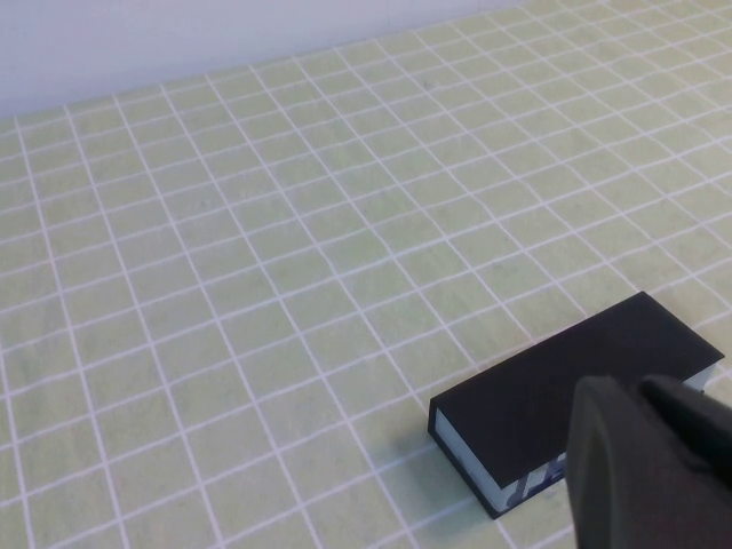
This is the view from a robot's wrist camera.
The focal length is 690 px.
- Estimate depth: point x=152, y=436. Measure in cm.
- Roughly 44.0 cm.
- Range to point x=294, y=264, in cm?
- 54.4 cm from the camera.
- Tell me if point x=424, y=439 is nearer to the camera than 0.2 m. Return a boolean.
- False
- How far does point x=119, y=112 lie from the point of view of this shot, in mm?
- Depth: 703 mm.
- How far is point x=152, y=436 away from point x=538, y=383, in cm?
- About 24.2 cm apart.
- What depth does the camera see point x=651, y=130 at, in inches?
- Somewhere near 26.0 in.
